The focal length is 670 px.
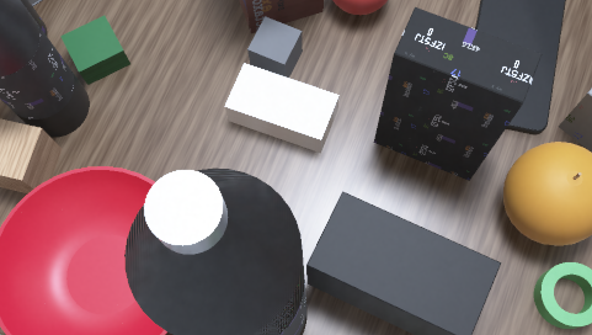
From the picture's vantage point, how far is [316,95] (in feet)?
1.90

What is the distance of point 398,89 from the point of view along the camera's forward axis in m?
0.49

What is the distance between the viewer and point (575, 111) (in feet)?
1.84

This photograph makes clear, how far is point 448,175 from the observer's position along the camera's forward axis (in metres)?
0.58

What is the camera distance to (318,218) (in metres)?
0.57

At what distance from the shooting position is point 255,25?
0.62 metres

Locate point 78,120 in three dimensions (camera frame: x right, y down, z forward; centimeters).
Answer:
(-19.3, -4.2, 60.0)

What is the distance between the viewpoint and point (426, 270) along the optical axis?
1.563 ft

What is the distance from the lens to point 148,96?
61.7 centimetres

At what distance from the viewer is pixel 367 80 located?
617 mm
